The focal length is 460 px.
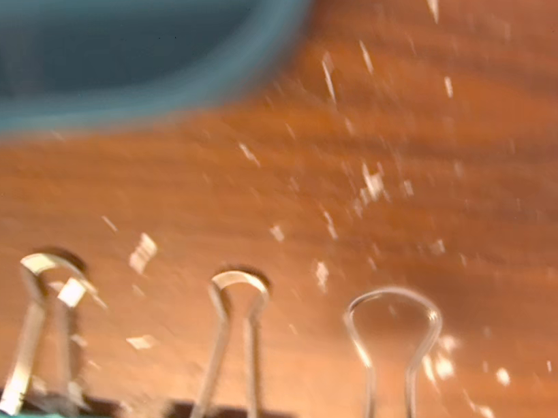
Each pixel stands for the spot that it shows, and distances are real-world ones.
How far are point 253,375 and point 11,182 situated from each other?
0.370 ft

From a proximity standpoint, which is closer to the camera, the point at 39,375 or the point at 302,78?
the point at 302,78

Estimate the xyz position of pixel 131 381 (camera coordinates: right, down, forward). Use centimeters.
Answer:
(-5.5, 6.2, 19.1)

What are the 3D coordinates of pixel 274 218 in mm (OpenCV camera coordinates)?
(0, 3, 179)

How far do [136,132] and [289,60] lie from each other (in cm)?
6.3

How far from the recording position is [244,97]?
0.584ft

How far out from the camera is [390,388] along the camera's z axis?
0.574 ft

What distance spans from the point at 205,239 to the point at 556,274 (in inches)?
5.38

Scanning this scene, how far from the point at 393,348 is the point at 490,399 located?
0.04 m

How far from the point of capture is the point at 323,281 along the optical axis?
177 mm

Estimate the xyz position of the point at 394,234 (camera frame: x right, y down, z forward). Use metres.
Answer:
(0.046, 0.009, 0.172)

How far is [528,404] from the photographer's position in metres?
0.17

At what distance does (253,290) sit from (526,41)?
138 millimetres

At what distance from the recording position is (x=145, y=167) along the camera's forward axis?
7.27 inches

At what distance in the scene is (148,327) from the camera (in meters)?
0.19

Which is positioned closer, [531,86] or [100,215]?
[531,86]

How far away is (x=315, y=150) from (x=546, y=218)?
0.09m

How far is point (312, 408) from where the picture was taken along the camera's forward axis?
7.10 inches

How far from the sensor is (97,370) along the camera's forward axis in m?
0.19

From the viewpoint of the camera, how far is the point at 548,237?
163mm

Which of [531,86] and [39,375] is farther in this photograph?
[39,375]
